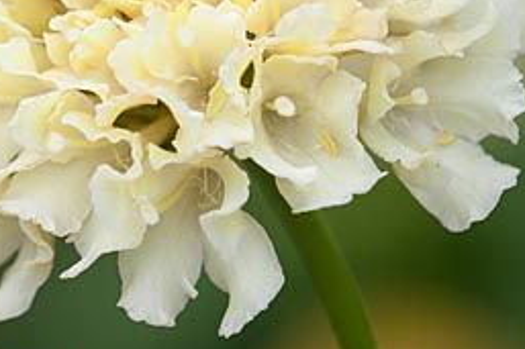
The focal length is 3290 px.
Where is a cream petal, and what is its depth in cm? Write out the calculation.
Location: (164, 268)
Endpoints: (141, 321), (193, 198)
Span in the image = √((193 - 141)² + (321 - 198)²) = 134 px
Real span ≈ 1.0 cm
Distance from the camera = focal length × real span / span in the image = 3290 × 1.0 / 134 = 24.6 cm
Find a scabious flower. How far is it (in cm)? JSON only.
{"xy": [195, 21], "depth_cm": 24.9}
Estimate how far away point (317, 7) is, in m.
0.248
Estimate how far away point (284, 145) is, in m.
0.252
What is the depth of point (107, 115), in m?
0.249
